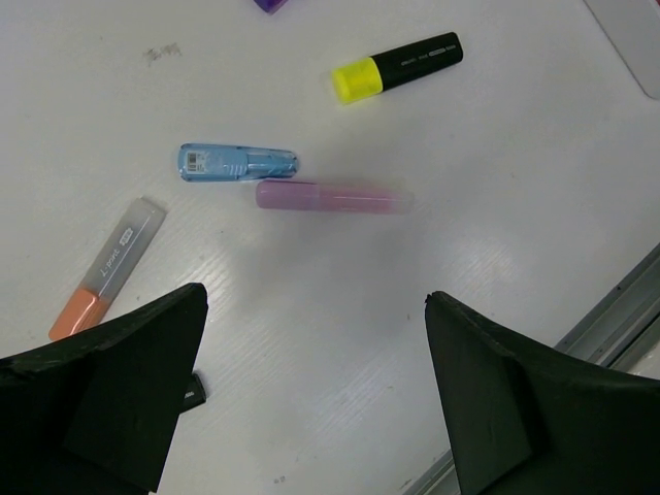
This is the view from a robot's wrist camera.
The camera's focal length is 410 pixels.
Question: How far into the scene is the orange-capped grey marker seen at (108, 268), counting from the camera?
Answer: It's 28.3 centimeters away.

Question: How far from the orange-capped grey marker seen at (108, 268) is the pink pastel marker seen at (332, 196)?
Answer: Looks like 16.7 centimeters.

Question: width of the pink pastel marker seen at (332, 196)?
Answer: 2.0 centimeters, roughly.

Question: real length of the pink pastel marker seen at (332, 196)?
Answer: 12.1 centimeters, roughly.

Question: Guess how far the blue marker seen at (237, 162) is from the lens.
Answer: 29.2 centimeters.

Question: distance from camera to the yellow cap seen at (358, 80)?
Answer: The yellow cap seen at (358, 80) sits about 29.8 centimeters away.

